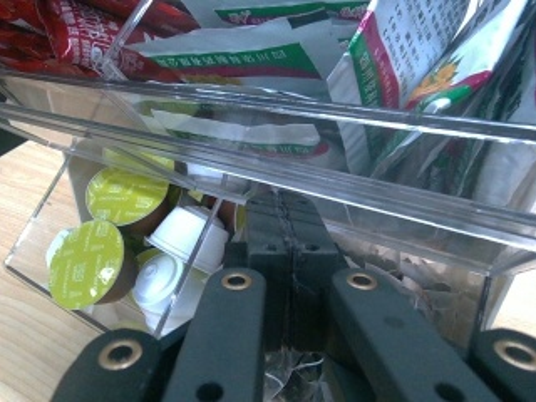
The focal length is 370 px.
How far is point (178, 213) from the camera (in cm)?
22.0
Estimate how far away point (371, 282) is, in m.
0.071
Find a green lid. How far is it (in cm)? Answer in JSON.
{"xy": [87, 262], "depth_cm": 20.7}
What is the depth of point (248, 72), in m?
0.120
